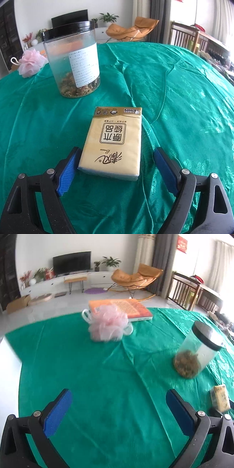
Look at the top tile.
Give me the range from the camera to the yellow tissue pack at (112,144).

Depth: 98 millimeters.

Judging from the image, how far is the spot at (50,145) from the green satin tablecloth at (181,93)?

About 230 millimeters, straight-line.

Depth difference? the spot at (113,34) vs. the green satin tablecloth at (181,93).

About 1266 millimeters further away.

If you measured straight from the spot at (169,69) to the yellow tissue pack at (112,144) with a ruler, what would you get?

Around 245 millimeters.

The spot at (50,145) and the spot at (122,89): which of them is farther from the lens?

The spot at (122,89) is the farther one.

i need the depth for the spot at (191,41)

It's 1220 millimeters away.

